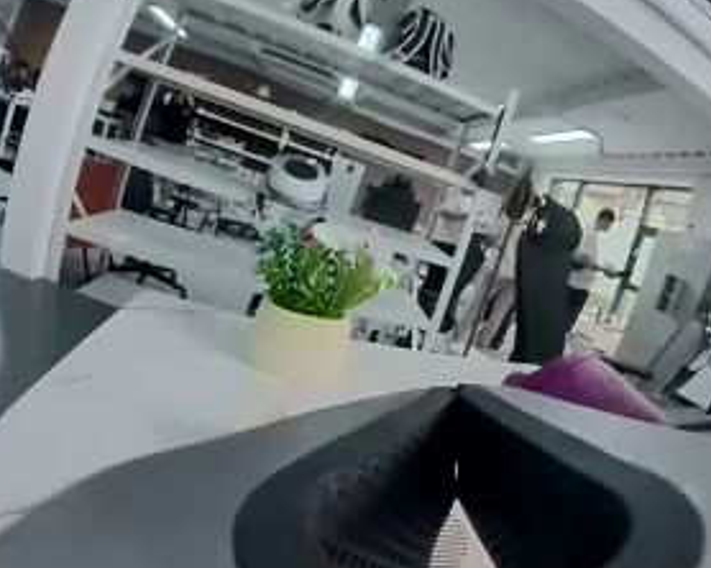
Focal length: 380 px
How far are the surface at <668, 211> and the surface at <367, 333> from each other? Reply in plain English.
3.59 metres or so.

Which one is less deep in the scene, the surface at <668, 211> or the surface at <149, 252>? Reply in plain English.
The nearer one is the surface at <149, 252>.

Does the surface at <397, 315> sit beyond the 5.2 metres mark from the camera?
nope

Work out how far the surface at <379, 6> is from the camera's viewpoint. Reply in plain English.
Looks like 2.89 metres.

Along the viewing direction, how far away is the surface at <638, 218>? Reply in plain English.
That's 3.69 metres.

